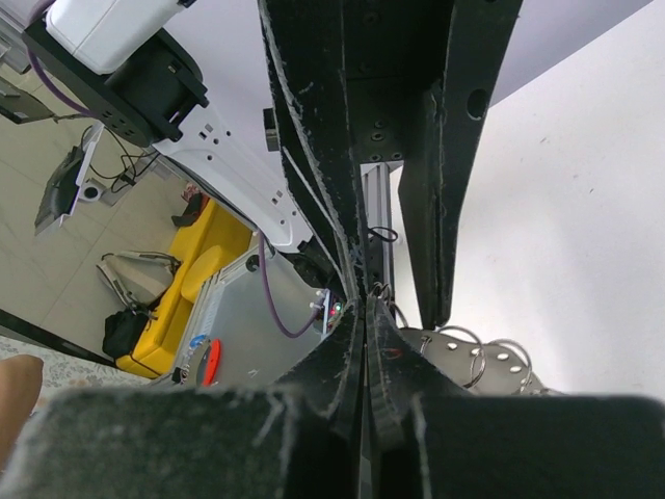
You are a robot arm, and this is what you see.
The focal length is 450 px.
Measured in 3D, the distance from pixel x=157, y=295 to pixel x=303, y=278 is 2.420 m.
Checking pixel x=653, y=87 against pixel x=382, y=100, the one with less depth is pixel x=382, y=100.
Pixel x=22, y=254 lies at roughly 2.605 m from the camera.
